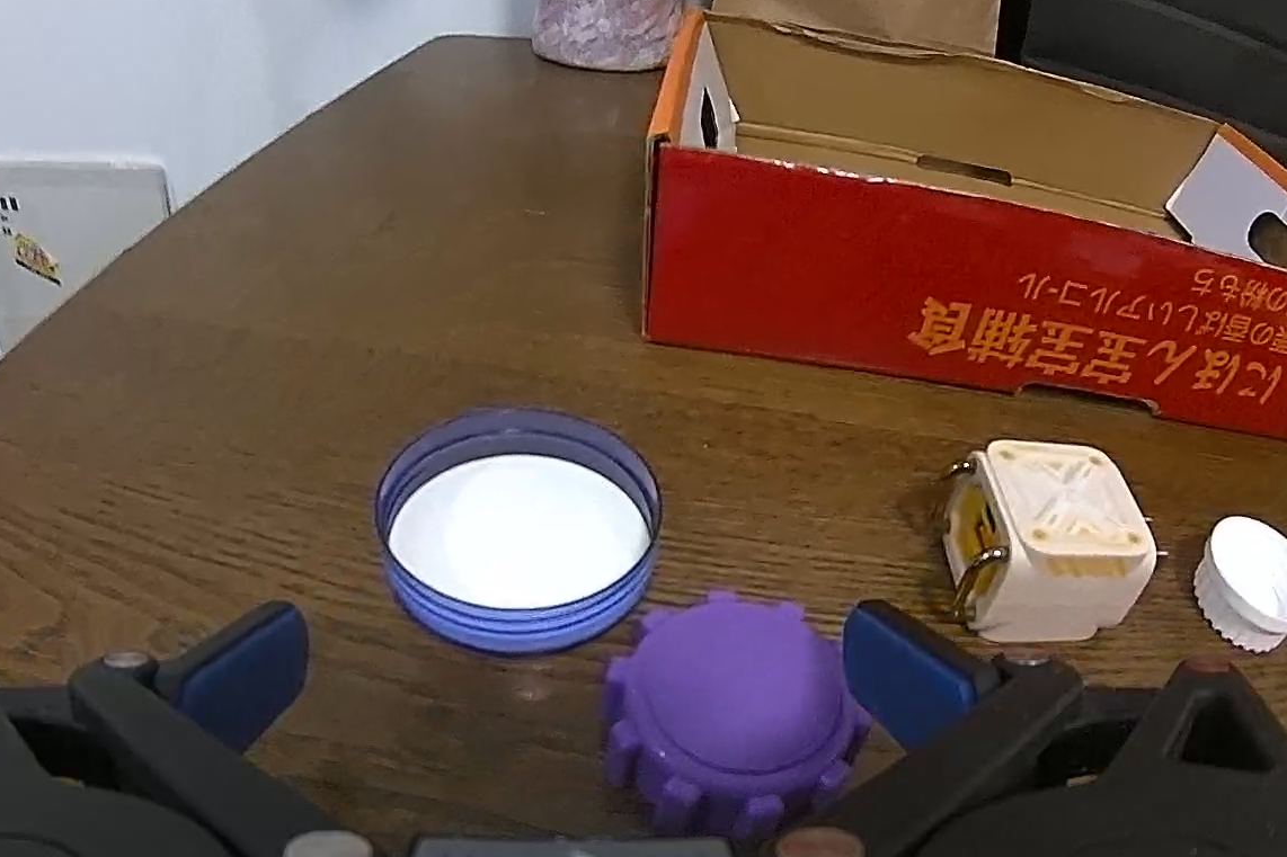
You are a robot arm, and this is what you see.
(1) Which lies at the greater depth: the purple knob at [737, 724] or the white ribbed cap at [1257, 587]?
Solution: white ribbed cap
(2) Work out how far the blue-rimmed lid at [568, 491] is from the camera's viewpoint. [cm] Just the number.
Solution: 21.0
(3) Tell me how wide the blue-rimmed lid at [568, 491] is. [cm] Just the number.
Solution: 6.8
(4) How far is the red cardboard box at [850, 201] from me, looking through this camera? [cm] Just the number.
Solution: 22.9
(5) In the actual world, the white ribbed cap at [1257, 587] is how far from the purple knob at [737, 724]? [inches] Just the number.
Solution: 6.2
